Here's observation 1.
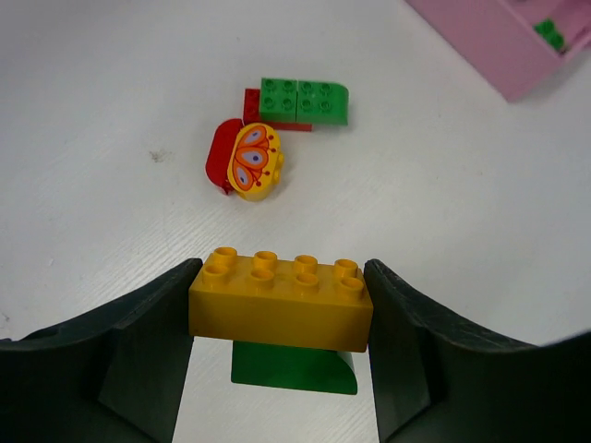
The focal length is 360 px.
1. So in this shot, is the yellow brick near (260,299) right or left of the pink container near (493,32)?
left
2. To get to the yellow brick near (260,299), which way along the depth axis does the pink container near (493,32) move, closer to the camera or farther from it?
closer
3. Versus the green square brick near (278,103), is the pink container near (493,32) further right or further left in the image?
right
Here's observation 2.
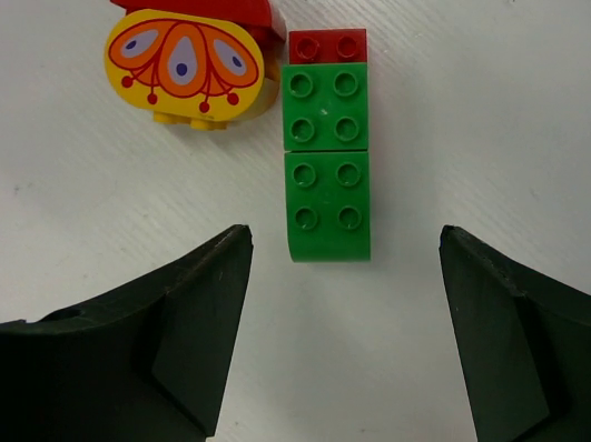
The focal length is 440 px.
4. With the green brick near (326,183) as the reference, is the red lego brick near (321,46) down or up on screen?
up
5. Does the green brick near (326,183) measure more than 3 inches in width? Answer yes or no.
no
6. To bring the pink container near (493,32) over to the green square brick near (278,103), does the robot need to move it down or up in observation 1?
down
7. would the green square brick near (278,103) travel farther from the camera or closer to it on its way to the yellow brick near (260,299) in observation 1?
closer
